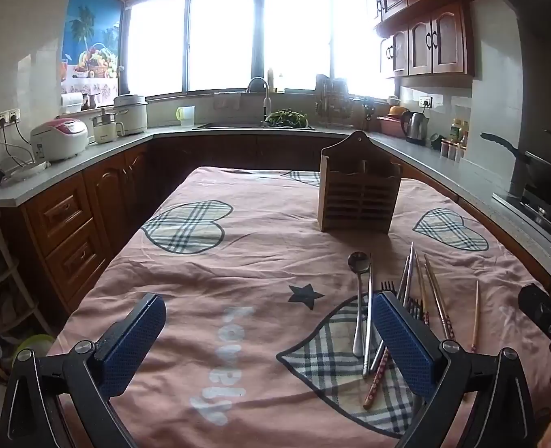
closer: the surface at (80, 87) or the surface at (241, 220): The surface at (241, 220)
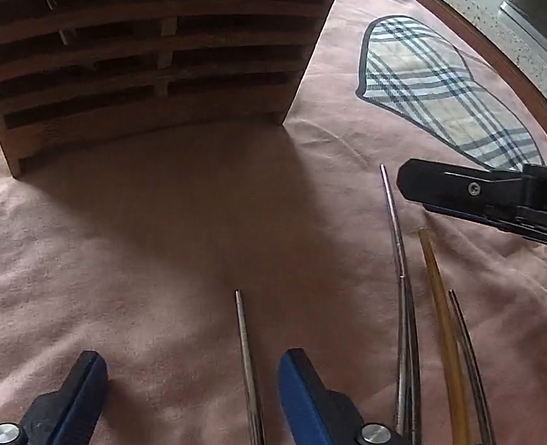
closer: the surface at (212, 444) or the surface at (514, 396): The surface at (212, 444)
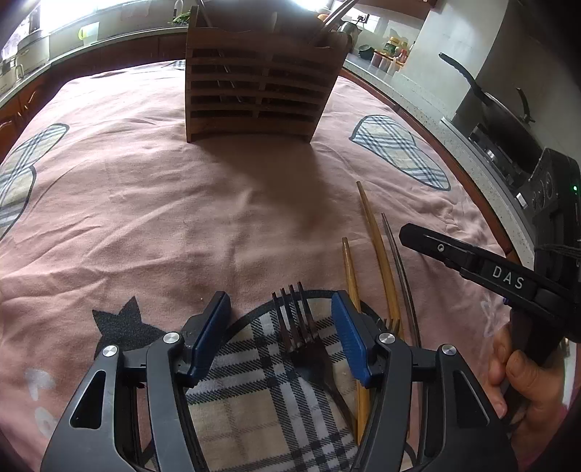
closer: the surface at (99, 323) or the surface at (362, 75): The surface at (99, 323)
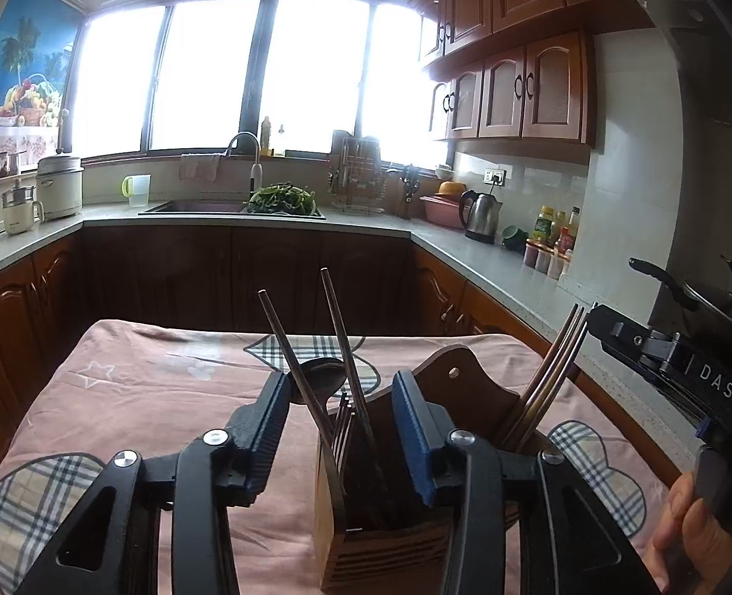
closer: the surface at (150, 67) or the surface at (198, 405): The surface at (198, 405)
